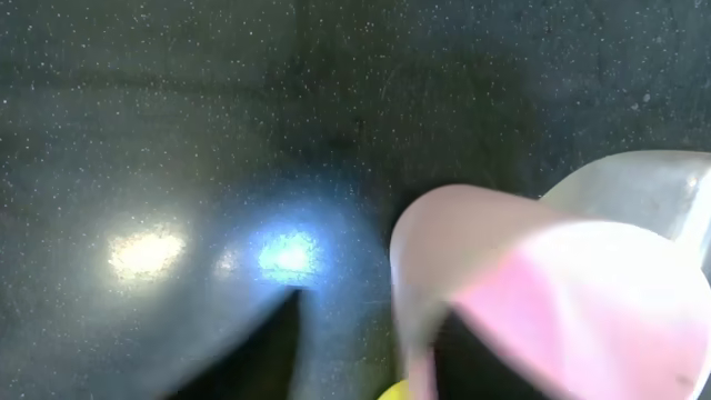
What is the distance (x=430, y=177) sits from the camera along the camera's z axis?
0.165 metres

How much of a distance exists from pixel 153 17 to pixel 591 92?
187 millimetres

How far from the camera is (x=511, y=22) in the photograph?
5.97 inches

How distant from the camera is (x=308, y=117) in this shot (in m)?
0.145

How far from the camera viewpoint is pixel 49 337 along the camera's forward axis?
0.145m

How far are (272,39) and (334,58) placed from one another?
0.081ft

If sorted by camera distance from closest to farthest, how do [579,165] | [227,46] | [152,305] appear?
[227,46]
[152,305]
[579,165]

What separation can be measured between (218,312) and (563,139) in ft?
0.594

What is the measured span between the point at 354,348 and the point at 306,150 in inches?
3.71

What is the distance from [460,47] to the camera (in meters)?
0.150

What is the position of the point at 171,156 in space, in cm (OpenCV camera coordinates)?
(-6.7, -1.7, 13.7)

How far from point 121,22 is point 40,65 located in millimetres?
30

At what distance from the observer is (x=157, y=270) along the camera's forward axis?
0.484ft

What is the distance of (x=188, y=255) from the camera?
0.149 metres

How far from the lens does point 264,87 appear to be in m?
0.138

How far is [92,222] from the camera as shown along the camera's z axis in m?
0.137

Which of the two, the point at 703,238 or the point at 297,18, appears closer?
the point at 297,18

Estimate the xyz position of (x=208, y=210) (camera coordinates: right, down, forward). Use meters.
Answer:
(-0.057, 0.004, 0.146)

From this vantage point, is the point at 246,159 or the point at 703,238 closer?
the point at 246,159

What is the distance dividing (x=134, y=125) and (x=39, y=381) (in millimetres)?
117

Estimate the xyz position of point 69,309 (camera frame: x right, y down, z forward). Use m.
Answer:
(-0.112, 0.044, 0.144)

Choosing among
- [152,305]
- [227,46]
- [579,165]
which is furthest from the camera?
[579,165]

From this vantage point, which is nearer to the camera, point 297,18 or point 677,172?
point 297,18
